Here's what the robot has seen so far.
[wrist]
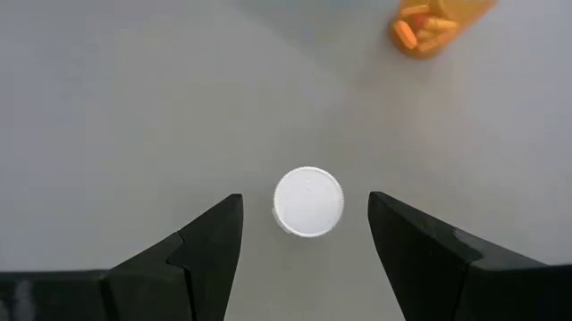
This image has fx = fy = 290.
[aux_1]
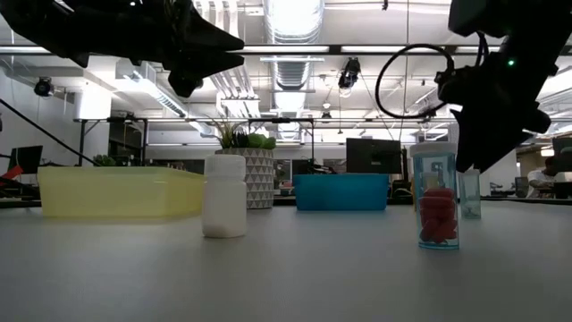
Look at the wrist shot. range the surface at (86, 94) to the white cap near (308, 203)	6.7 in
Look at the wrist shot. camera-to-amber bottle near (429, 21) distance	6.4 in
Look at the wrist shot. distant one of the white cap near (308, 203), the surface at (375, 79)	the surface at (375, 79)
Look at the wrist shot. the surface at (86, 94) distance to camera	7.3 in
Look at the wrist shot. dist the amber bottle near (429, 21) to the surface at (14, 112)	10.2 in
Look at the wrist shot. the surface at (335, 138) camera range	6.9 in
